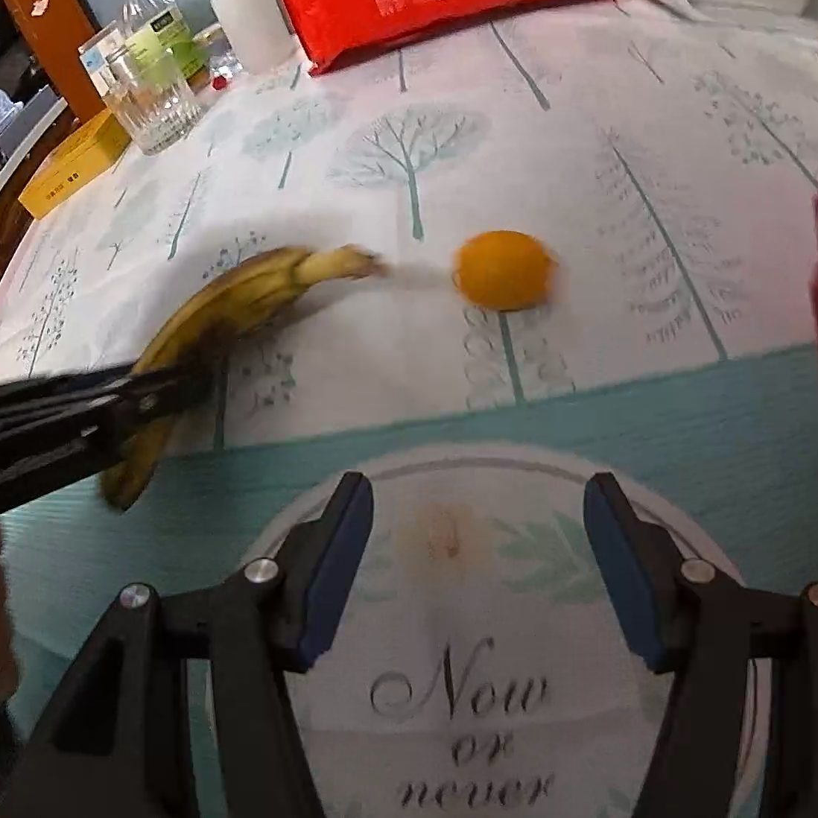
Q1. Using the jar as the anchor, say whether the orange seen at (504, 269) is right or left of it in the image.
A1. right

Q2. To get to the white round plate seen at (477, 632), what vertical direction in the photo does the jar need to move in?
A2. down

Q3. Which direction, right or left, gets the white round plate seen at (477, 632) over to the jar?
A3. left

Q4. Using the white round plate seen at (477, 632) as the origin, is the orange seen at (504, 269) up or down along the image's vertical axis?
A4. up

Q5. From this view, does the orange seen at (504, 269) appear narrower than 20 mm? (Y/N)
A5. N

Q6. The orange seen at (504, 269) doesn't move, so does the jar have to travel farther from the camera or closer to the camera to get to it?
A6. closer

